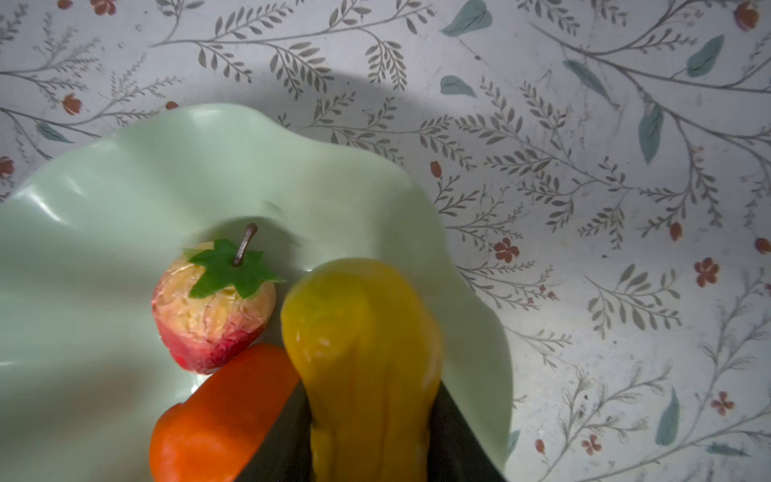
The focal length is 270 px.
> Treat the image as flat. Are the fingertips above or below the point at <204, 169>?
The fingertips appear below the point at <204, 169> in the image.
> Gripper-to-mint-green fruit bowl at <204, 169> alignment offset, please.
6.9cm to the left and 5.9cm up, then it's aligned.
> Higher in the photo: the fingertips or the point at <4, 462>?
The fingertips are higher in the photo.
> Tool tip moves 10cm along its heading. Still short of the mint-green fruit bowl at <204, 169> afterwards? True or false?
false
